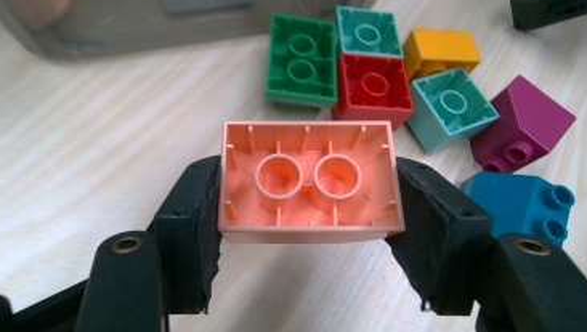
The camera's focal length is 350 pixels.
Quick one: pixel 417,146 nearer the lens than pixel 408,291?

Nope.

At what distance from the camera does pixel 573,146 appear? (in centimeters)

About 20.1 cm.

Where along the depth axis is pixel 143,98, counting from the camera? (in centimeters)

About 16.7 cm.

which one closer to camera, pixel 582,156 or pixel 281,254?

Pixel 281,254.

